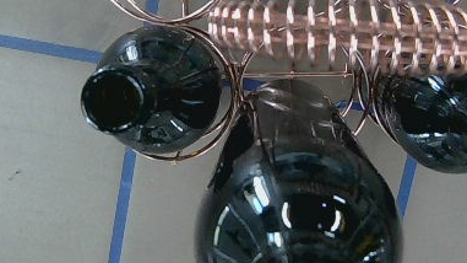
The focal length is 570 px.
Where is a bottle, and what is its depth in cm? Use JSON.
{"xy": [151, 94], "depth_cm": 22.3}
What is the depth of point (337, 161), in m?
0.190
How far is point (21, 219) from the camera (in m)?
0.491
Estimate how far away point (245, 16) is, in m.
0.155
